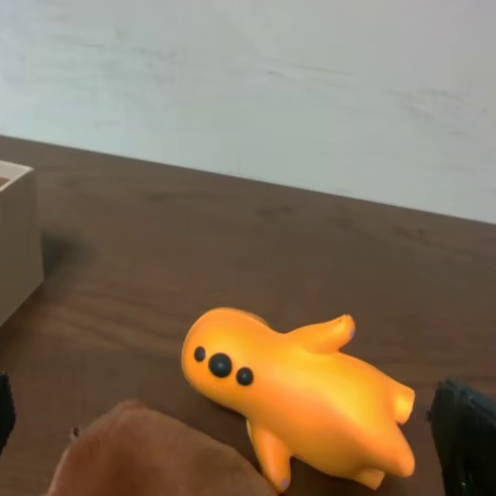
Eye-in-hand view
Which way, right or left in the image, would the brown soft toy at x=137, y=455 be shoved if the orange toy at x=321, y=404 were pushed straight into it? left
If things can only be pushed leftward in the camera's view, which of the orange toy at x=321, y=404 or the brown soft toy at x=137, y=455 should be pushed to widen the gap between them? the brown soft toy
